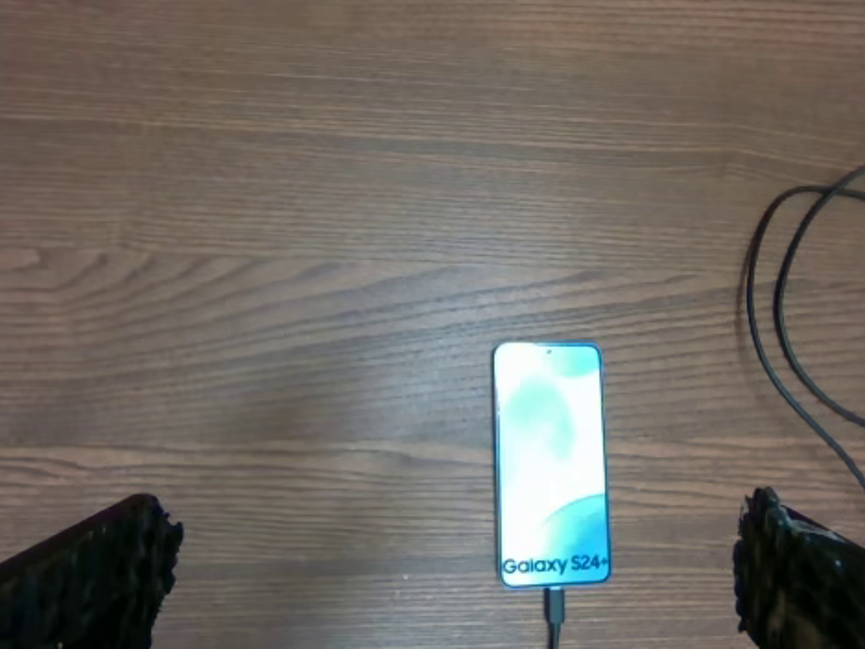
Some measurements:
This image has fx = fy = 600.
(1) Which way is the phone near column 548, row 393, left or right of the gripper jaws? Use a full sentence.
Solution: The phone near column 548, row 393 is positioned to the gripper's right.
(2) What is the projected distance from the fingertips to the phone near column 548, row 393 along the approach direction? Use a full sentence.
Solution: The forward offset of the phone near column 548, row 393 from the gripper's fingertips along the approach axis is 10.7 in.
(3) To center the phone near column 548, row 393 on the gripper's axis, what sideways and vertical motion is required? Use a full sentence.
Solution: To line the gripper up with the phone near column 548, row 393 in its own frame, it should move 2.3 in to the right and 6.0 in down.
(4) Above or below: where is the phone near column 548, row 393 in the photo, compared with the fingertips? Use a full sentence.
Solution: In the photo, the phone near column 548, row 393 is above the fingertips.
